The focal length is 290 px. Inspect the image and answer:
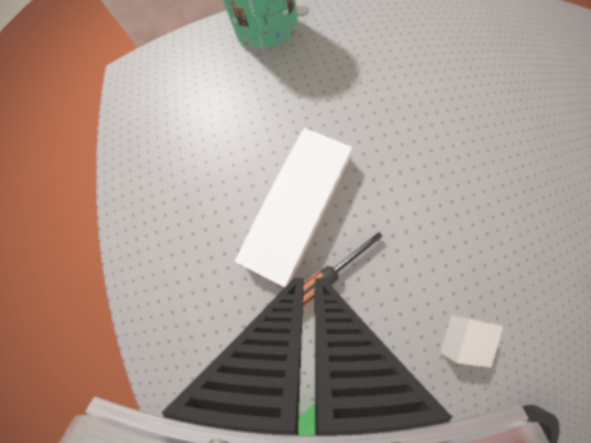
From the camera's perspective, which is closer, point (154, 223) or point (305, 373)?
point (305, 373)

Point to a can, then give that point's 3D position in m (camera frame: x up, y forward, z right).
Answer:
[260, 12], at (0.200, 0.221, -0.035)

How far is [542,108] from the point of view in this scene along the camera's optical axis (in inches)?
9.09

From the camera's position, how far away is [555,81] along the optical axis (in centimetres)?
23.6

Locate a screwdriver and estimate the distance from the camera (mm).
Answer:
(333,272), 211 mm

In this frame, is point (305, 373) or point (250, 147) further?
point (250, 147)

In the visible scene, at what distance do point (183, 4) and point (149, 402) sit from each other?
601 millimetres

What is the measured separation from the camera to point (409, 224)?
0.737 ft

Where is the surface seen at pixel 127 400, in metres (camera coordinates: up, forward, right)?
(-0.672, 0.805, -0.648)

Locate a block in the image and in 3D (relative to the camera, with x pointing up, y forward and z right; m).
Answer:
(294, 206), at (0.011, 0.215, -0.001)

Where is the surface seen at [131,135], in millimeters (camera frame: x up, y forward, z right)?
(97, 275, -185)

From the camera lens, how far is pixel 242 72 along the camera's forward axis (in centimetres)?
27.3

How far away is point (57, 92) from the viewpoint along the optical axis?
1178mm

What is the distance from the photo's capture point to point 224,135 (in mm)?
259

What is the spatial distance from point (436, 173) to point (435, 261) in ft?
0.258

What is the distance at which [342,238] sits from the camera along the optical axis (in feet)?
0.750

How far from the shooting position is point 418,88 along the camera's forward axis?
24.9cm

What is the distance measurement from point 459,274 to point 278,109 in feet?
0.729

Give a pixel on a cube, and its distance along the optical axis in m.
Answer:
[471, 341], 0.170 m

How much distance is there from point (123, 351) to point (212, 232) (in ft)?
0.512

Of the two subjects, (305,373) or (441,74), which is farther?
(441,74)
